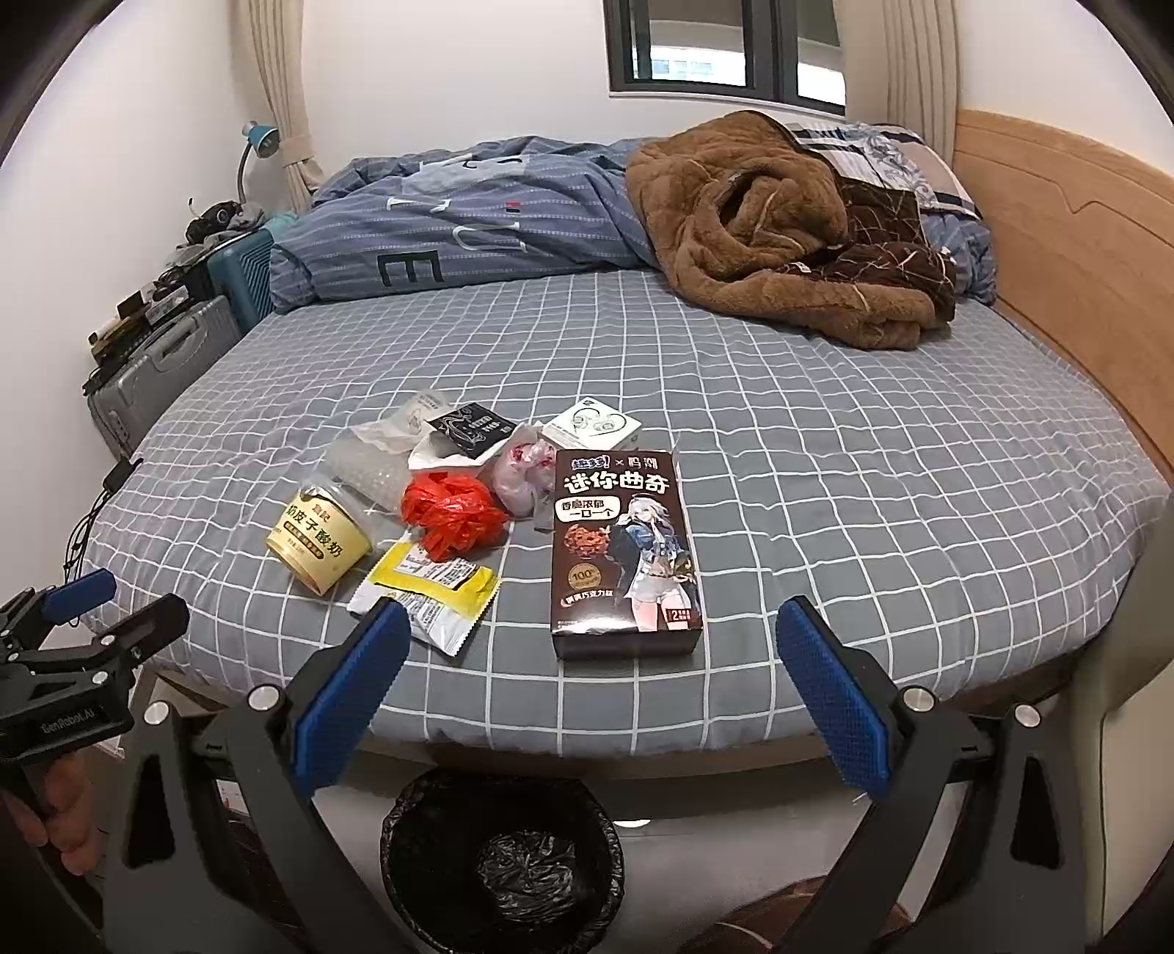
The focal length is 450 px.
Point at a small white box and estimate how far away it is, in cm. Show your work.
Position in the image: (588, 425)
Endpoints: (549, 422), (641, 427)
Size in pixels = √((641 - 549)² + (427 - 422)²) = 92 px
Real size ≈ 8.5 cm
Distance = focal length · real size / size in pixels = 450 · 8.5 / 92 = 41.6 cm
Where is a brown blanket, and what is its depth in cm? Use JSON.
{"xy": [756, 230], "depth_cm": 69.7}
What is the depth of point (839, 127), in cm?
83.2
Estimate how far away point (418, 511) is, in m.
0.328
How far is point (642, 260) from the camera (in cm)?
90.8
